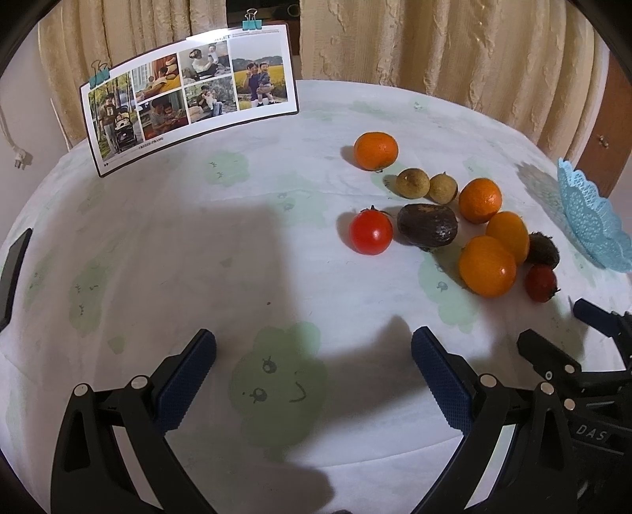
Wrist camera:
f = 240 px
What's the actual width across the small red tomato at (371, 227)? Probably around 1.0in.
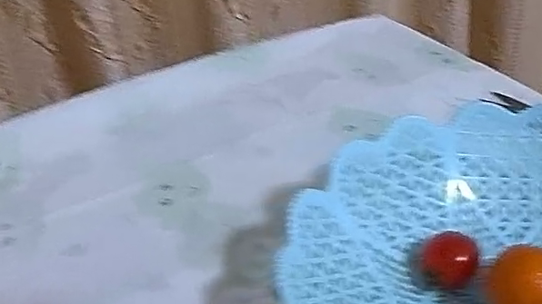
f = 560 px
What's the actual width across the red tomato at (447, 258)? Probably around 1.1in.
